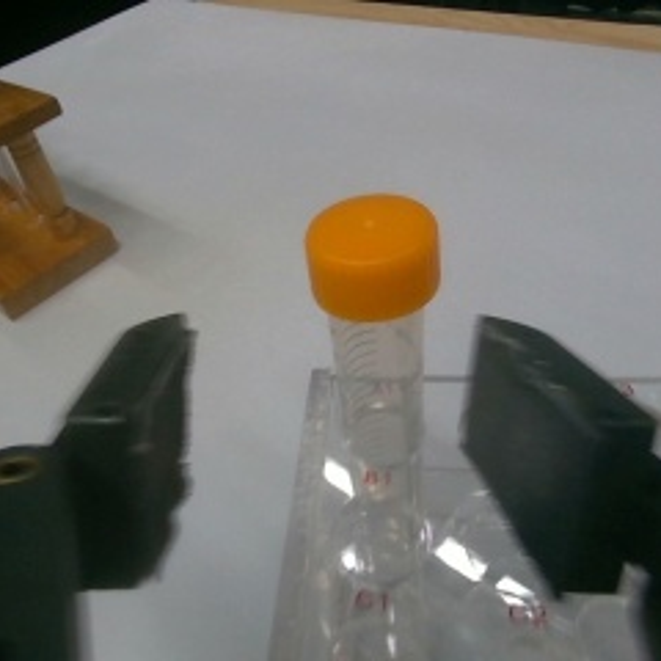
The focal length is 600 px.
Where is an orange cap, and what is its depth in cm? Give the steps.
Pixel: (373, 243)
Endpoints: (310, 262), (436, 253)
Size in the image = √((436 - 310)² + (262 - 253)²) = 126 px
Actual size ≈ 1.9 cm
Distance from the camera = focal length × actual size / size in the image = 600 × 1.9 / 126 = 9.0 cm
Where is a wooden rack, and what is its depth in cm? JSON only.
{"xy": [1, 227], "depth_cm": 33.5}
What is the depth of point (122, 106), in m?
0.473
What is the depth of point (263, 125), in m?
0.403
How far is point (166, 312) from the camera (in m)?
0.279
